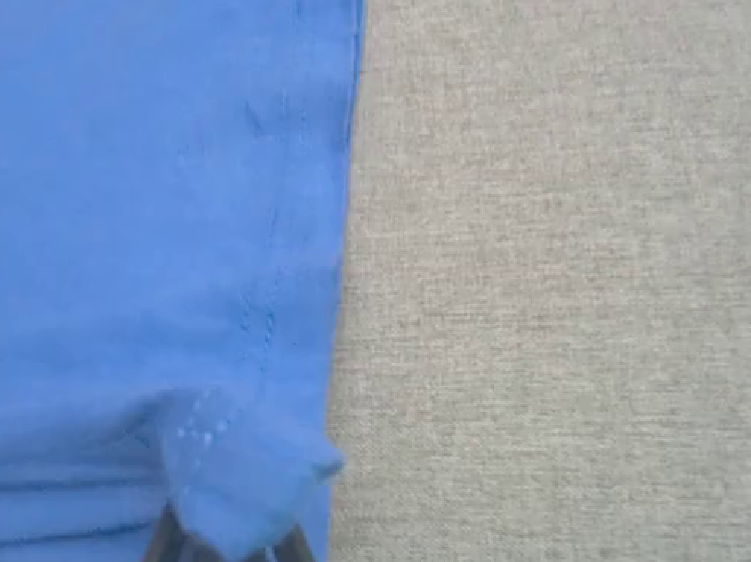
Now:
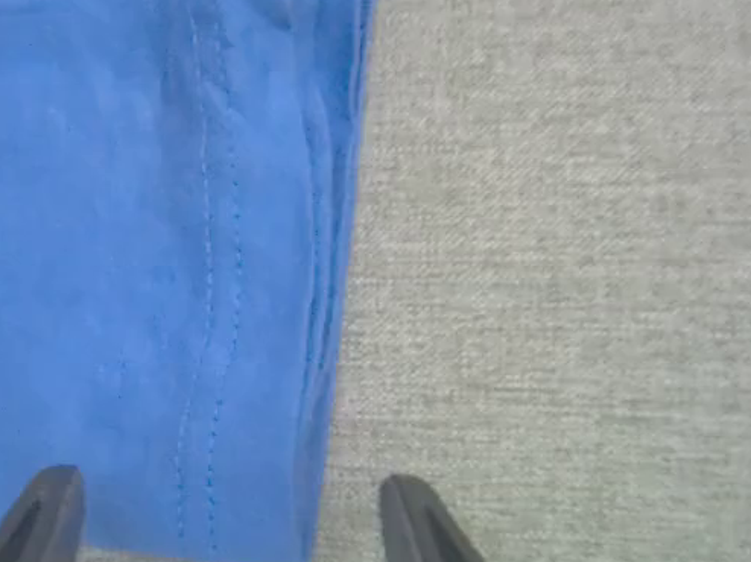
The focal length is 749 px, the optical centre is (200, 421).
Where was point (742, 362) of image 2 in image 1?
[609, 291]
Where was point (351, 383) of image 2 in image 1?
[351, 318]
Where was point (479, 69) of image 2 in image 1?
[424, 137]
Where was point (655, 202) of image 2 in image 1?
[542, 204]
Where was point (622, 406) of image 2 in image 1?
[533, 321]
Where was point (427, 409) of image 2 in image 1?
[403, 331]
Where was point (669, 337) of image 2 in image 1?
[560, 279]
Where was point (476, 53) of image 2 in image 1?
[422, 129]
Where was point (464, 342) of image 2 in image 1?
[425, 290]
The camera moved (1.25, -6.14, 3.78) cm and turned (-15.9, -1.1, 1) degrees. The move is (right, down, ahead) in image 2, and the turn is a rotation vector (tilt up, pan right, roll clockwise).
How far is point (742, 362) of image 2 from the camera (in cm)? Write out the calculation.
Match in image 1: (609, 291)
Lens distortion: too large to triangulate
Depth by eye ~ 10.1 cm
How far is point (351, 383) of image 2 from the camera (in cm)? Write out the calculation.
Match in image 1: (351, 318)
Lens distortion: small
With the camera's turn undone = (351, 318) rotated by (15.9, 1.1, -1) degrees = (375, 88)
Disparity in y = 88 - 383 = -295 px
Pixels from centre = 88 - 421 = -333 px
Depth = (focal length * move down - pixels from centre * move ahead) / disparity = (749 * (-6.14) - (-333) * 3.78) / (-295) = (-4598.86 - (-1258.74)) / (-295) = -3340.12 / (-295) = 11.3 cm
